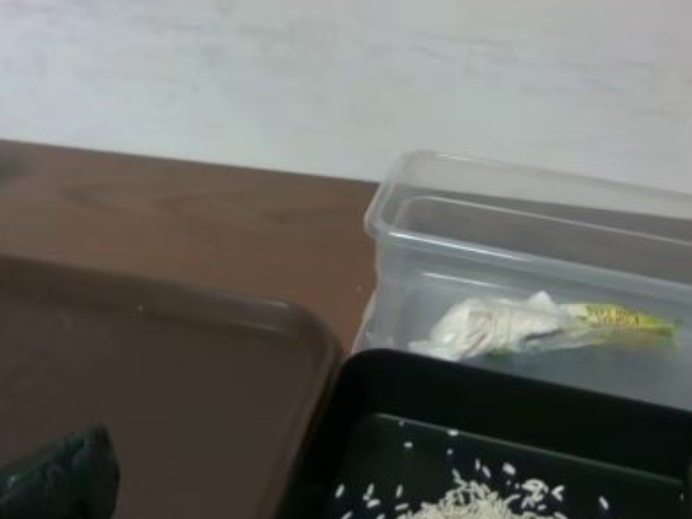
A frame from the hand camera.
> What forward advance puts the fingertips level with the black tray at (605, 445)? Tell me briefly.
0.17 m forward.
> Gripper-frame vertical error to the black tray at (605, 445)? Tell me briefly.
Go 0.14 m down.
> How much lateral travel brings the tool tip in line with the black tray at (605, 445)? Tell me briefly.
Roughly 0.11 m to the right.
